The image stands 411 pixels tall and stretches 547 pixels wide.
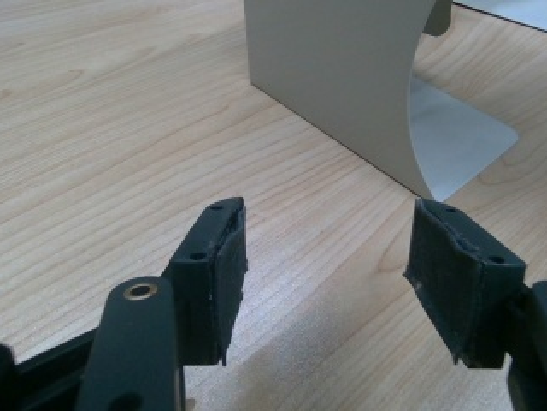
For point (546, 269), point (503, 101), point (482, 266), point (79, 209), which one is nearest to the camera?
point (482, 266)

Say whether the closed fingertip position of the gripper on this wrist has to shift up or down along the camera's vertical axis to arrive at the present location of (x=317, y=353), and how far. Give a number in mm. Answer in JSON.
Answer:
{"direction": "down", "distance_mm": 40}

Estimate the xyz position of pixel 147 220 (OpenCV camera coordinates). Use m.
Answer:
(-0.052, 0.006, 0.158)

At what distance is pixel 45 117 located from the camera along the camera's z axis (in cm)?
20.8

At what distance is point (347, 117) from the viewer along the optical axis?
178 mm

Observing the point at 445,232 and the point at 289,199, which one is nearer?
the point at 445,232

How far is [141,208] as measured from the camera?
16.3 centimetres

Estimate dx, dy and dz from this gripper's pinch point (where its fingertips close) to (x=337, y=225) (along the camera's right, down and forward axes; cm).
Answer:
(1.1, 0.1, 4.2)

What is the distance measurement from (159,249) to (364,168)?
0.100 meters

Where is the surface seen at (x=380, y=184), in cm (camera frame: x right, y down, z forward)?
(5.0, -1.0, 17.1)

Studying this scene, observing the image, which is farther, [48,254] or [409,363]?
[48,254]

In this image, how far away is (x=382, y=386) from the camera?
11.2 cm

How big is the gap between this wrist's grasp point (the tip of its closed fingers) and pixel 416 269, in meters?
0.030

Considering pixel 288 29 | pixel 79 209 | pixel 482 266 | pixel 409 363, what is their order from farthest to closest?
pixel 288 29, pixel 79 209, pixel 409 363, pixel 482 266

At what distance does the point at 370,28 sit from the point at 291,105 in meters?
0.072

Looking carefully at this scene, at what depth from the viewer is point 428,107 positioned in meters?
0.215

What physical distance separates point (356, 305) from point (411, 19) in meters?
0.104

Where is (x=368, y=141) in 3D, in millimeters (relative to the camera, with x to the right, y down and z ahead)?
(45, -31, 175)

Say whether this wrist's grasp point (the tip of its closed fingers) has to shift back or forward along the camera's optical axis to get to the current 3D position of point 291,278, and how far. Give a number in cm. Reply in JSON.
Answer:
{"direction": "forward", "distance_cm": 2.5}

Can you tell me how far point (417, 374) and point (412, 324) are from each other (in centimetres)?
1.7

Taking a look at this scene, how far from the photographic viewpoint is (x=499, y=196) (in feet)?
0.542

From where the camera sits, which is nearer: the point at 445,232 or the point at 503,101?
the point at 445,232

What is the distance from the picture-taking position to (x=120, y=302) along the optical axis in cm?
6.5

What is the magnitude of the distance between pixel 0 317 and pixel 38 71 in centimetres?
17.6

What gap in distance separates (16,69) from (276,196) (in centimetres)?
20.0

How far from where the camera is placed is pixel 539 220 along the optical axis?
0.511ft

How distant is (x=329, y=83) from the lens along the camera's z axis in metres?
0.178
